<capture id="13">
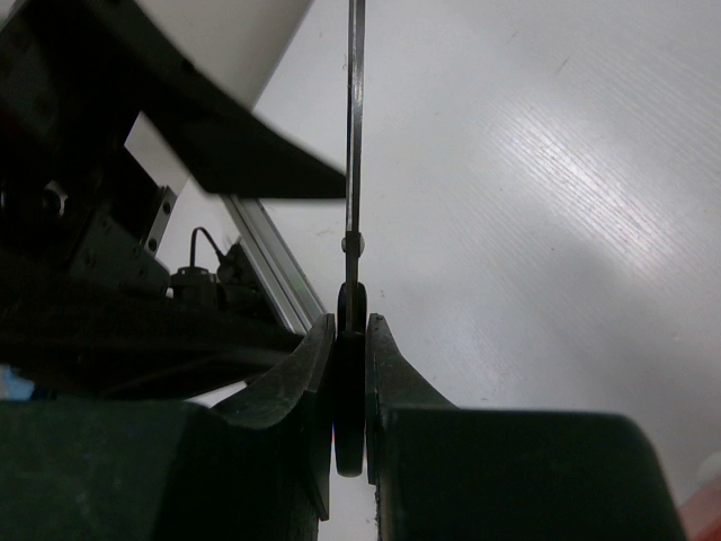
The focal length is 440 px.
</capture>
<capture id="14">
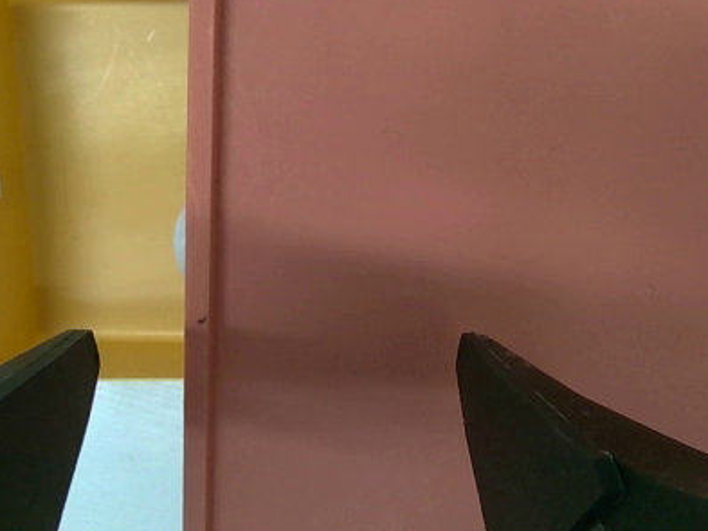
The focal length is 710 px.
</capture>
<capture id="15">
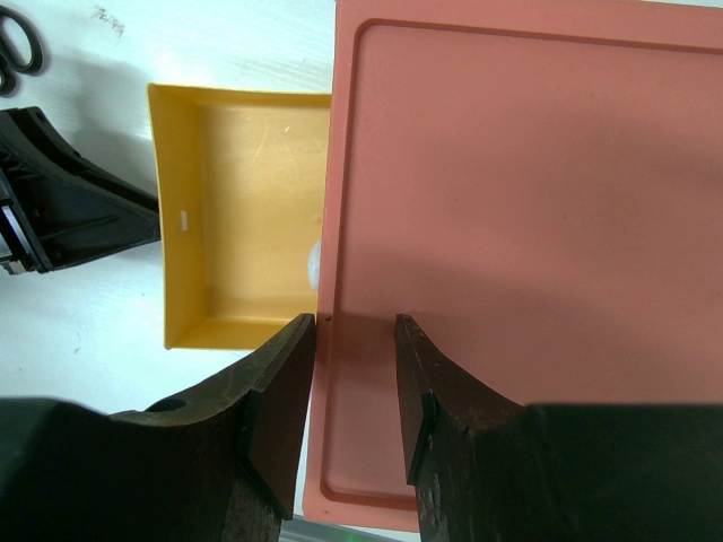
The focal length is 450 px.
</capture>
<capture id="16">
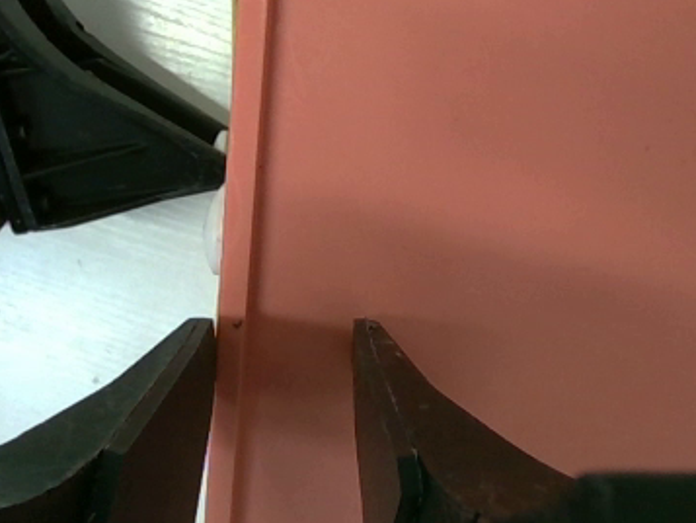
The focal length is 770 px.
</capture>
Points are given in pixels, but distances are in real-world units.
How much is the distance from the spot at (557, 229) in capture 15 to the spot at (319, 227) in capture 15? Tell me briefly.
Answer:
240mm
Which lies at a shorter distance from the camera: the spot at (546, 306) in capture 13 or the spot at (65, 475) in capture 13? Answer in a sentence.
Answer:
The spot at (65, 475) in capture 13 is nearer the lens.
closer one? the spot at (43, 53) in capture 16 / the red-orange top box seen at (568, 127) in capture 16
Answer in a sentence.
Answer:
The red-orange top box seen at (568, 127) in capture 16 is nearer the lens.
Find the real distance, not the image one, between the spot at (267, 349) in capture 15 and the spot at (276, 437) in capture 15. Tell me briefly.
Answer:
About 22mm.
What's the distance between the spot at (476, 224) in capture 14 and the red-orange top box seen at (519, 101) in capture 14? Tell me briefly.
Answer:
Close to 27mm.
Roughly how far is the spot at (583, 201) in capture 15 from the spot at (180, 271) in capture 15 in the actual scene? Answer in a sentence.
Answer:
It comes to 278mm.
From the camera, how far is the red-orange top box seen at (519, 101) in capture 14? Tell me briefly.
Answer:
Roughly 151mm.
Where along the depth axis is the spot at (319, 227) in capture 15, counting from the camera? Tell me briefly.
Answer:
Depth: 359mm.
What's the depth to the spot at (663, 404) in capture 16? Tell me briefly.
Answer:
154mm, roughly.
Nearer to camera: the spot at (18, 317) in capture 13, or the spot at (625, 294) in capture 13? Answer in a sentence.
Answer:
The spot at (18, 317) in capture 13 is closest.
